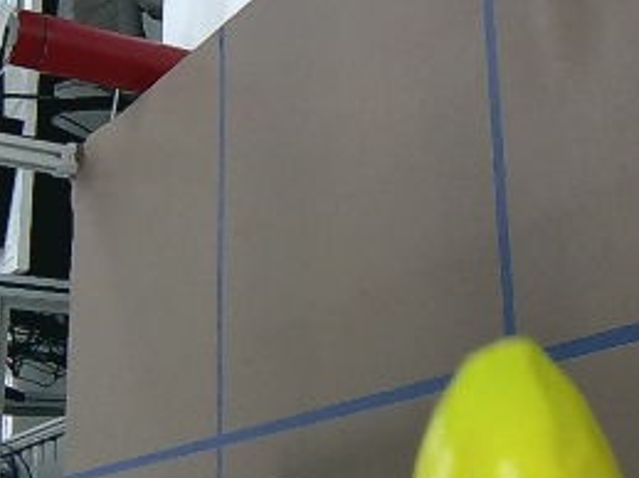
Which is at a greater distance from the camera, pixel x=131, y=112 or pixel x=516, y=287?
Pixel x=131, y=112.
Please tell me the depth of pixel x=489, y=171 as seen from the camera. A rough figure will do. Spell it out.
Seventy-four centimetres.
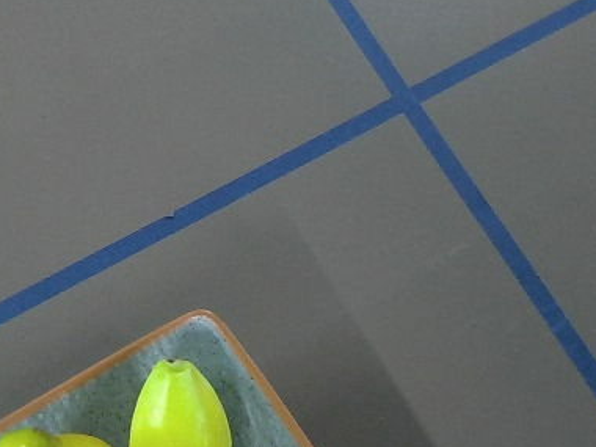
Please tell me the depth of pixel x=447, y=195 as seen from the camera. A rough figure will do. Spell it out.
Thirty-six centimetres.
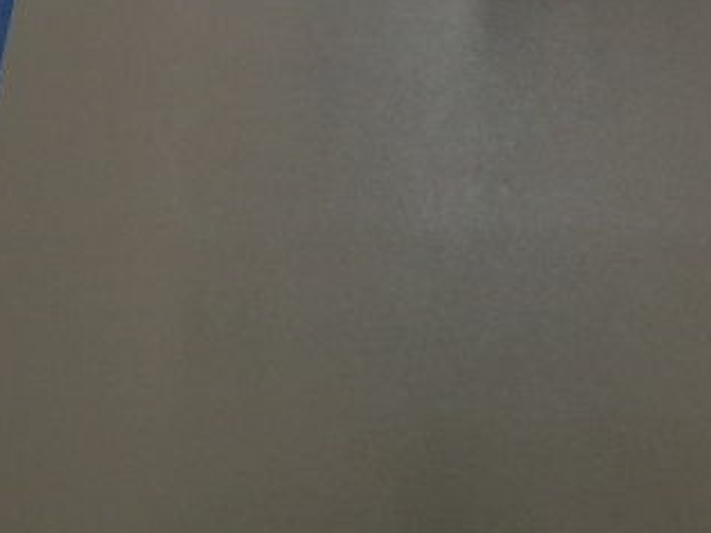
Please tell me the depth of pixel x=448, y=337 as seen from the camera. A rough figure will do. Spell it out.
Forty-four centimetres.
